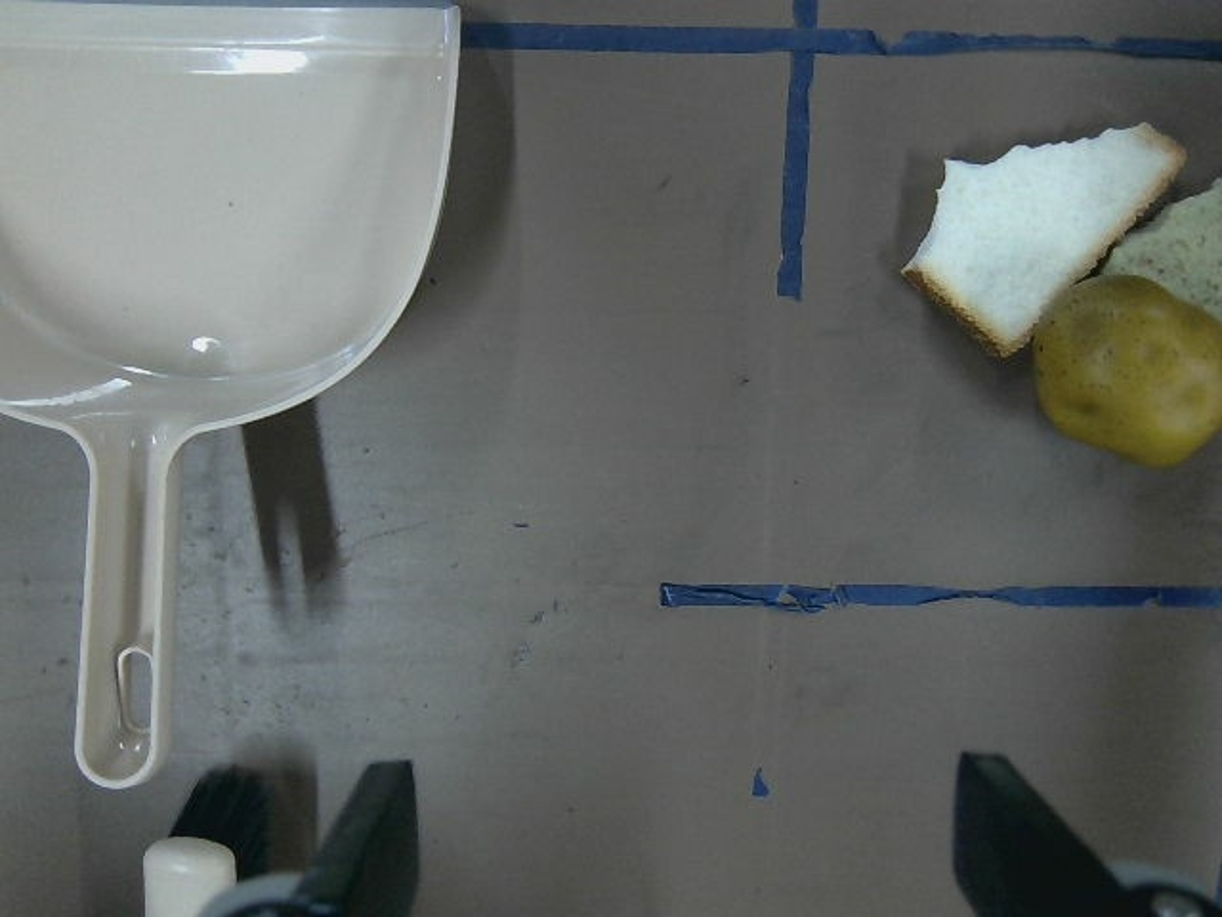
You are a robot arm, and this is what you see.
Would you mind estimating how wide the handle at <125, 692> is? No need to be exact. Around 0.03 metres.
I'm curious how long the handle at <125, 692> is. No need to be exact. Around 0.13 metres.
